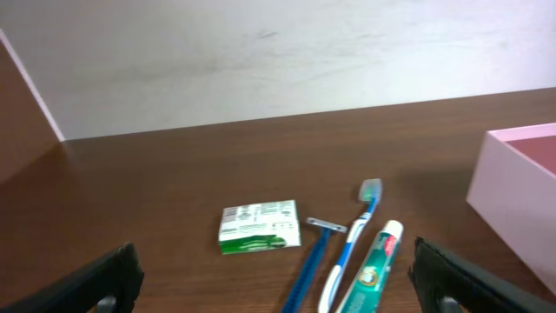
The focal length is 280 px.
- fingertips to the green toothpaste tube at (361, 298): 17.7 centimetres.
- end effector advance needed to reach the blue toothbrush at (371, 186): 23.6 centimetres.
